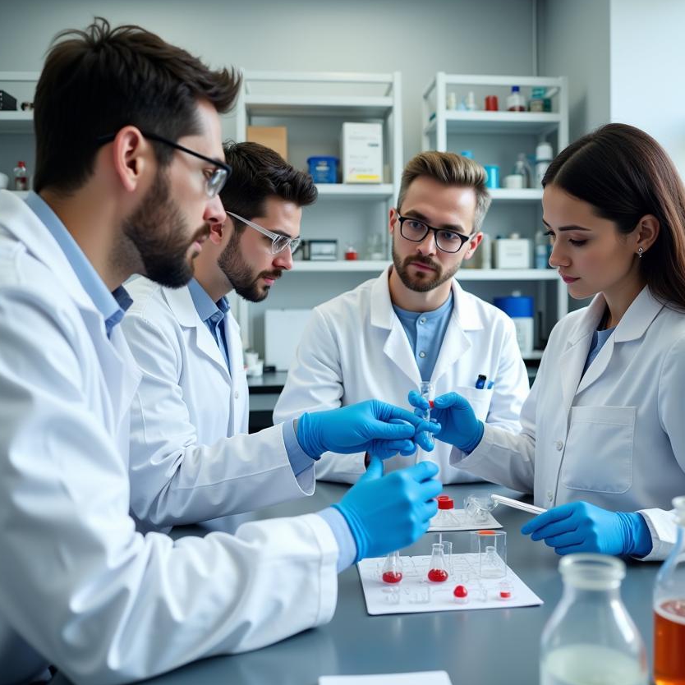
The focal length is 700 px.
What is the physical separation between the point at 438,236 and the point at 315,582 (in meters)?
1.42

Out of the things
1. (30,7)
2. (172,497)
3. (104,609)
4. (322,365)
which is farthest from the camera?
(30,7)

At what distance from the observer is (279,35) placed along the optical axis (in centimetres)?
389

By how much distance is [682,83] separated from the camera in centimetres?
321

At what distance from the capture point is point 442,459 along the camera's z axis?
204 cm

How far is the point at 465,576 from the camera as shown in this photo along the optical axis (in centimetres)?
107

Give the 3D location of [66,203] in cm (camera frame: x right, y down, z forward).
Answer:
(-42, -21, 108)

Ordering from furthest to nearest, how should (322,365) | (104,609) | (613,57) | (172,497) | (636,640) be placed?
1. (613,57)
2. (322,365)
3. (172,497)
4. (104,609)
5. (636,640)

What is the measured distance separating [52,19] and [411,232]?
2.78 meters

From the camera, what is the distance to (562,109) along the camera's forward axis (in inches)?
137

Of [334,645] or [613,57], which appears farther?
[613,57]

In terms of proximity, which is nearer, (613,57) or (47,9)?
(613,57)

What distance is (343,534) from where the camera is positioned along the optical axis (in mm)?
944

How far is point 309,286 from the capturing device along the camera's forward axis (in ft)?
12.8

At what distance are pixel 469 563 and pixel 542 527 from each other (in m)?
0.14

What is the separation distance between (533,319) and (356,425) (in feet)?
8.86

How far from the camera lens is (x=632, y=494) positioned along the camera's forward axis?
1.29 m

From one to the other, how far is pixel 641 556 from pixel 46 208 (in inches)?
42.5

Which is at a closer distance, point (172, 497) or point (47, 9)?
point (172, 497)

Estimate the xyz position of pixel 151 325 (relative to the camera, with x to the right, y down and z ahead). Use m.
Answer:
(-0.43, -0.04, 1.59)

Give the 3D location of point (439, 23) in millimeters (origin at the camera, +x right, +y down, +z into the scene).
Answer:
(538, -1773, 3948)

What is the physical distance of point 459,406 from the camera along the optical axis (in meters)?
1.66

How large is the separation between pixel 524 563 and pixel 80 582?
0.72 m
